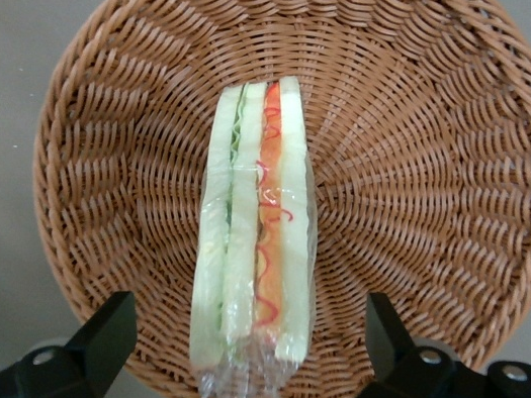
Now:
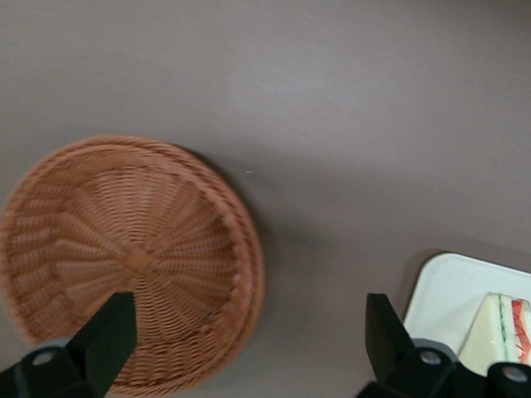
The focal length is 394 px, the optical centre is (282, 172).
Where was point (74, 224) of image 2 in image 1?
[192, 97]
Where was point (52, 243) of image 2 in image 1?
[140, 119]
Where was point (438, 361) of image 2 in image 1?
on the gripper
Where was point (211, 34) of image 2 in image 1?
out of view
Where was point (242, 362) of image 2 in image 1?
hidden
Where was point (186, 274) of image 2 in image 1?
[361, 239]
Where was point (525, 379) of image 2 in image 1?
on the gripper
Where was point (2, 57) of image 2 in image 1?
out of view
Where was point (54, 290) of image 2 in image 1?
[119, 201]
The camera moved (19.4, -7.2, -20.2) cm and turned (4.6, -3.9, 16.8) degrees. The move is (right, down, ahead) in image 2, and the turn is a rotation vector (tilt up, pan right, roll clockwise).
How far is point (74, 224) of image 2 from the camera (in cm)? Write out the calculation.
Same point in image 1: (192, 97)
Lens distortion: small
With the camera's turn undone = (192, 97) rotated by (-4.6, 3.9, -16.8) degrees = (207, 154)
Shift in x = 207 - 74 = 133 px
Pixels from centre = 207 - 282 = -75 px
Depth = (focal length * move right - pixels from centre * move ahead) / shift = (394 * 19.4 - (-75) * (-20.2)) / 133 = (7643.6 - 1515) / 133 = 6128.6 / 133 = 46.1 cm
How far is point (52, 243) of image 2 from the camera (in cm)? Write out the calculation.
Same point in image 1: (140, 119)
Lens distortion: small
With the camera's turn undone = (140, 119) rotated by (-4.6, 3.9, -16.8) degrees = (165, 190)
Shift in x = 165 - 52 = 113 px
Pixels from centre = 165 - 282 = -117 px
Depth = (focal length * move right - pixels from centre * move ahead) / shift = (394 * 19.4 - (-117) * (-20.2)) / 113 = (7643.6 - 2363.4) / 113 = 5280.2 / 113 = 46.7 cm
